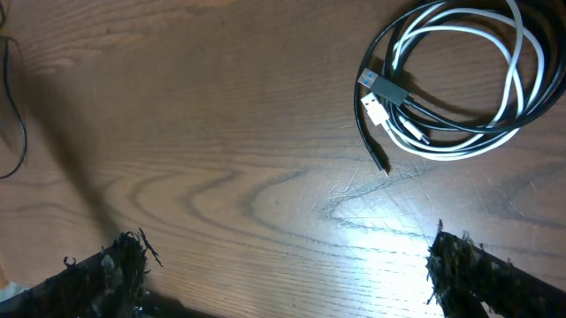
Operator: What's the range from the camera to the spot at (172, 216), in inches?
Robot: Approximately 15.5 in
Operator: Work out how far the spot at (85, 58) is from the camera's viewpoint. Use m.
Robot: Approximately 0.423 m
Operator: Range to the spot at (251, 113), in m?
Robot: Approximately 0.306 m
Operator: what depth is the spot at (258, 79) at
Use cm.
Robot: Approximately 29.5 cm
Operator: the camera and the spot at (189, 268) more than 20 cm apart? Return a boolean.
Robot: True
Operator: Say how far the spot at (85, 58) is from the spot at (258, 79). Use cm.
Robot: Approximately 30.5 cm
